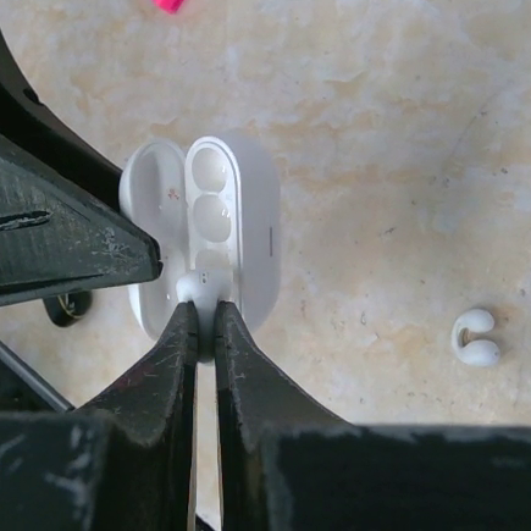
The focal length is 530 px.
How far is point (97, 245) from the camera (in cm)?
15.4
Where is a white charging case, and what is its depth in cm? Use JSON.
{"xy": [197, 195], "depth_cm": 16.2}
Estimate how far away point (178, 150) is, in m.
0.164
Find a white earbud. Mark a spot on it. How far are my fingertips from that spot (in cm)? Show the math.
Where the fingertips would meet: pixel (210, 314), depth ≈ 14.9 cm
White earbud: pixel (477, 353), depth ≈ 25.4 cm
Ahead = object depth - fingertip depth = 25.4 - 14.9 = 10.5 cm
Right of the fingertips ≈ 12.6 cm
Down from the fingertips ≈ 3.4 cm
Total distance = sqrt(ahead^2 + right^2 + down^2) = sqrt(10.5^2 + 12.6^2 + 3.4^2) = 16.8 cm
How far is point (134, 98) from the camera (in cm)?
43.3
